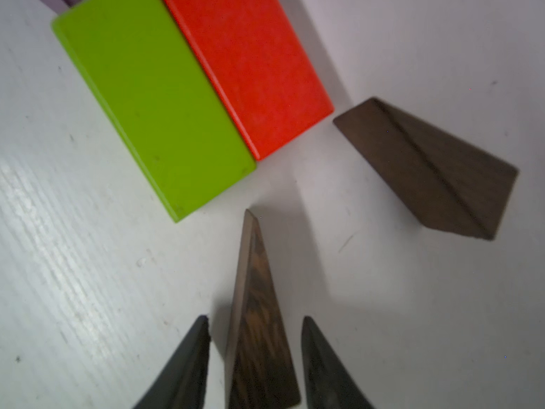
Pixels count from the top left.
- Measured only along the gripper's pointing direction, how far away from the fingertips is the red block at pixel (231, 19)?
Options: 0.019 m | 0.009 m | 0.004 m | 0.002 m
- 0.019 m
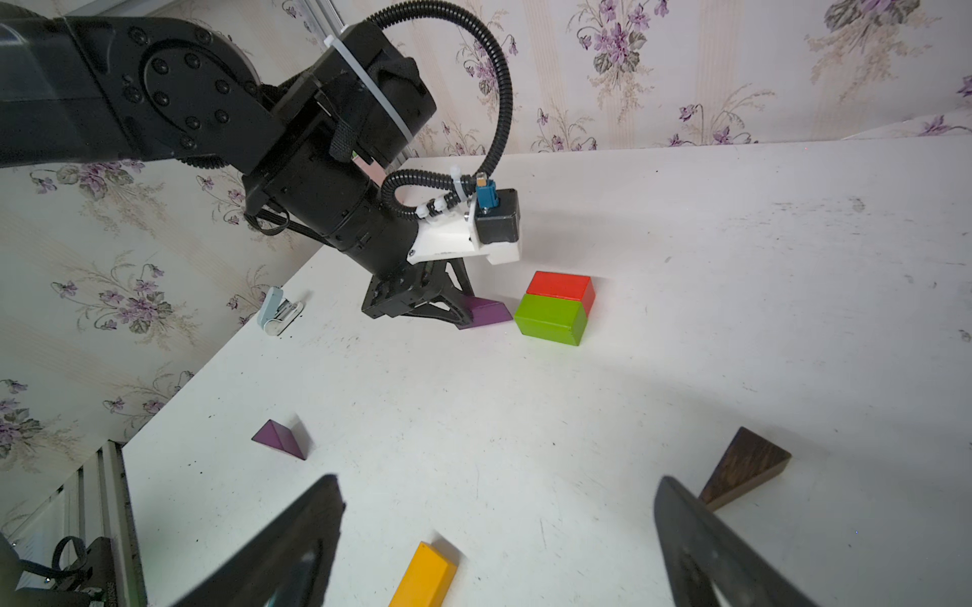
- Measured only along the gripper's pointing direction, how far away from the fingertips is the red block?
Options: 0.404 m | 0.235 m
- 0.235 m
